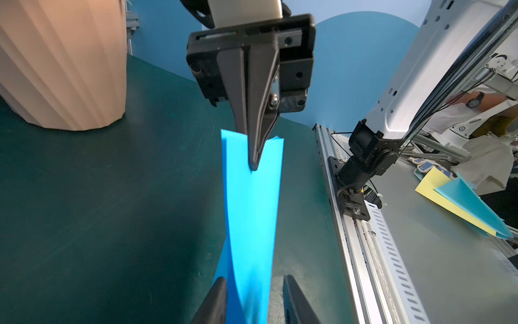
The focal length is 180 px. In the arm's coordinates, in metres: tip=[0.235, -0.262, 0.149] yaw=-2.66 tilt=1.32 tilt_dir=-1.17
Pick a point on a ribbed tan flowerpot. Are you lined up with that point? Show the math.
Ribbed tan flowerpot: at (63, 38)
Spot straight below the gripper: (251, 280)
Error right in the picture: about -0.235 m
Error up in the picture: about 0.221 m
Picture right, in the arm's axes = (cos(yaw), sin(yaw)) = (cos(-2.66), sin(-2.66)) = (-0.886, -0.463)
Picture up, in the arm's axes = (-sin(yaw), cos(yaw)) = (0.463, -0.886)
Move = error right * picture right + error up * picture up = -0.235 * (-0.886, -0.463) + 0.221 * (0.463, -0.886) = (0.311, -0.087) m
New position = tip + move = (0.235, -0.262) + (0.311, -0.087) = (0.546, -0.349) m
Distance to move = sqrt(0.311^2 + (-0.087)^2) = 0.323 m
Lined up (within 0.02 m)? 0.323 >= 0.02, so no
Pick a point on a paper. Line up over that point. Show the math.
Paper: at (251, 188)
Spot straight below the gripper: (251, 280)
Error right in the picture: about -0.007 m
Error up in the picture: about 0.041 m
Picture right, in the arm's axes = (cos(yaw), sin(yaw)) = (cos(-2.66), sin(-2.66)) = (-0.886, -0.463)
Picture up, in the arm's axes = (-sin(yaw), cos(yaw)) = (0.463, -0.886)
Move = error right * picture right + error up * picture up = -0.007 * (-0.886, -0.463) + 0.041 * (0.463, -0.886) = (0.025, -0.033) m
New position = tip + move = (0.235, -0.262) + (0.025, -0.033) = (0.260, -0.295) m
Distance to move = sqrt(0.025^2 + (-0.033)^2) = 0.041 m
Lined up before the move (within 0.02 m)? 0.041 >= 0.02, so no
